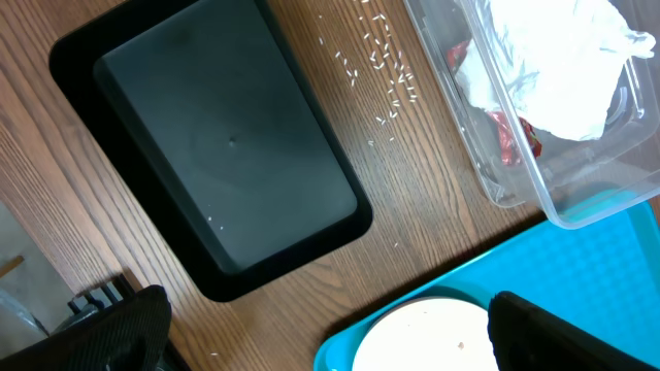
the spot at [479, 114] distance to camera: 33 cm
camera proximity the spot at [435, 156] vs the spot at [562, 217]: the spot at [562, 217]
the spot at [538, 42] depth: 27 cm
d(the spot at [435, 156], the spot at [506, 260]): 15 cm
the spot at [463, 177] range from camera: 35 cm
estimated 3D distance, the spot at [479, 114] to the spot at [463, 177]: 7 cm
